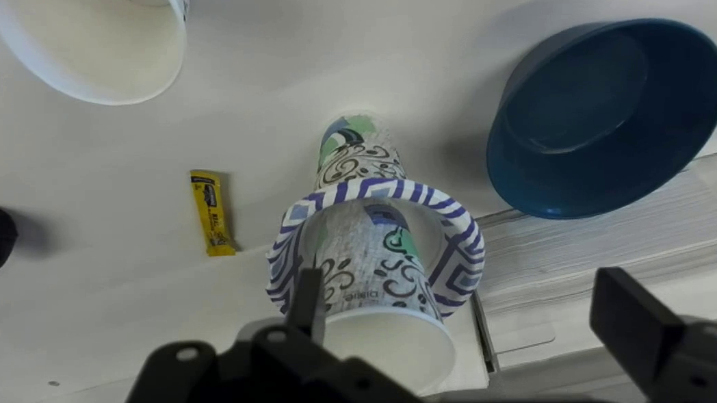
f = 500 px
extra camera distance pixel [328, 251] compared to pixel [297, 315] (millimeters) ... 168
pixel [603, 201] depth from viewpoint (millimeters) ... 431
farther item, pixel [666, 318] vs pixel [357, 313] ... pixel [357, 313]
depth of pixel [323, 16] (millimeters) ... 371
